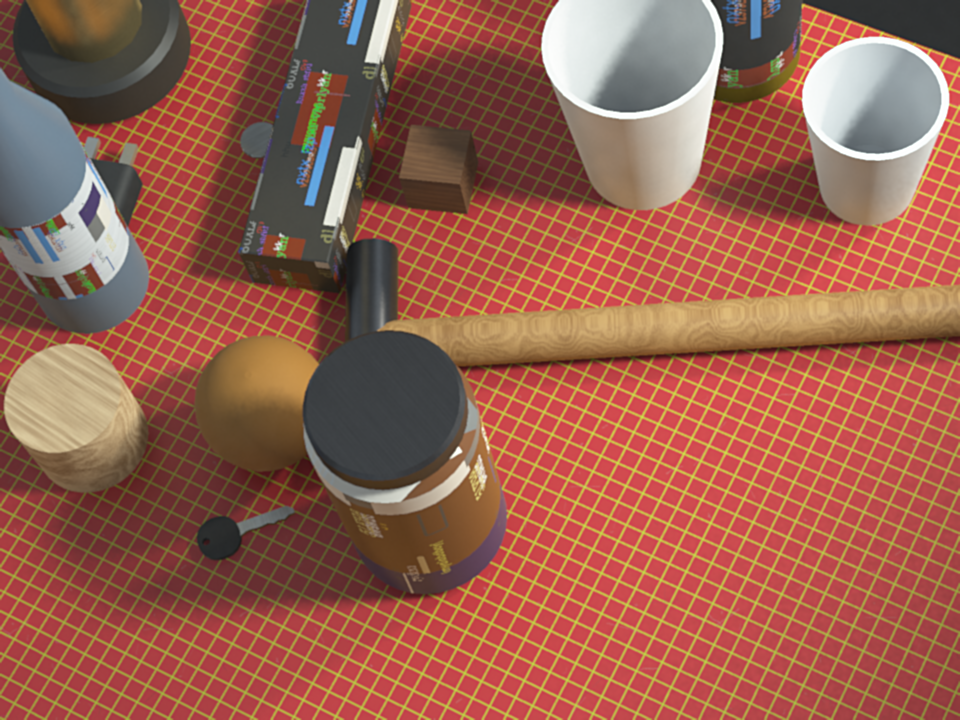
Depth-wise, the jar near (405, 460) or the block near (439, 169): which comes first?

the jar

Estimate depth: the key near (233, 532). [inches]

~40.8 inches

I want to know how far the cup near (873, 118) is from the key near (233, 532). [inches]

~15.1 inches

